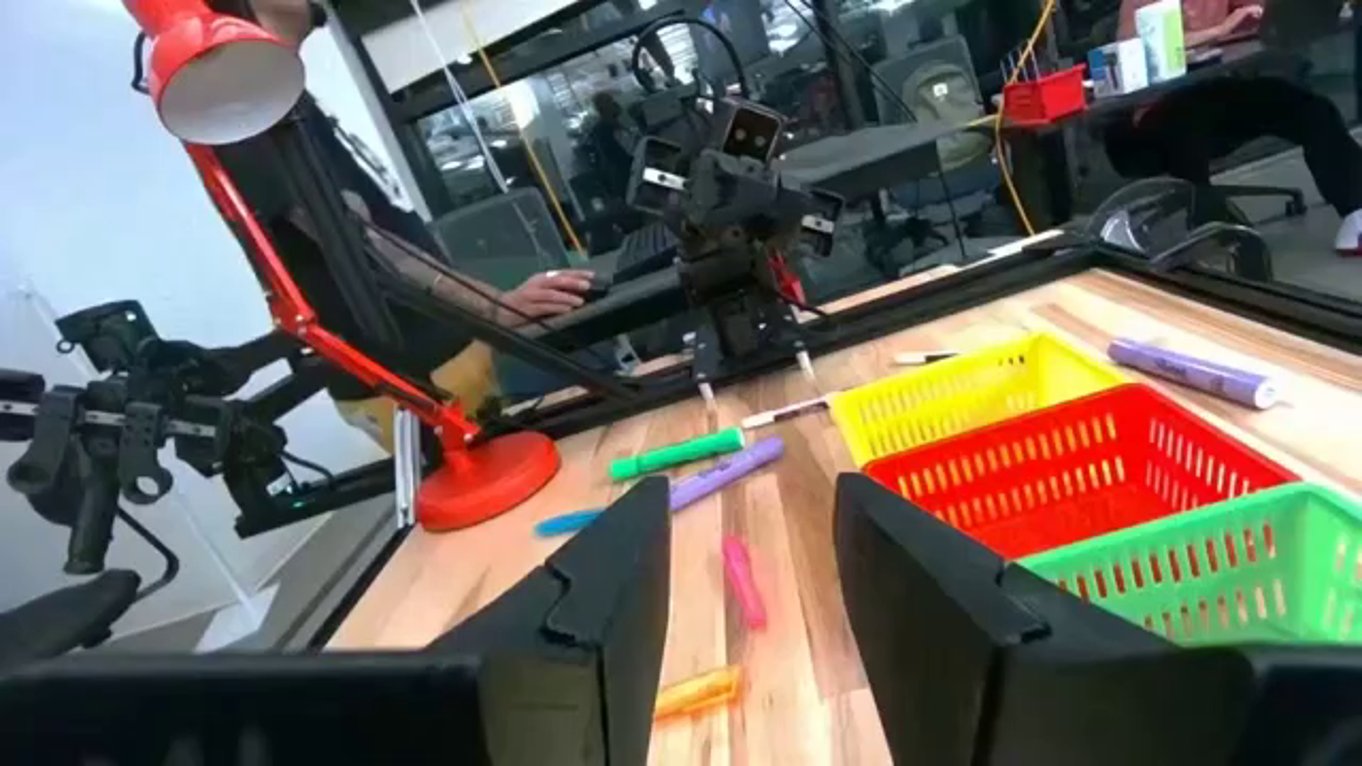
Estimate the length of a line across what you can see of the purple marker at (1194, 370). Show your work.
Physical span ≈ 11.6 cm
Opposite edges: (1111, 343), (1278, 398)
Apparent span = √((1278 − 1111)² + (398 − 343)²) = 176 px
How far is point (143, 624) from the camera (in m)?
2.85
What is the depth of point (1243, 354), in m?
0.45
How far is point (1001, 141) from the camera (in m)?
2.56
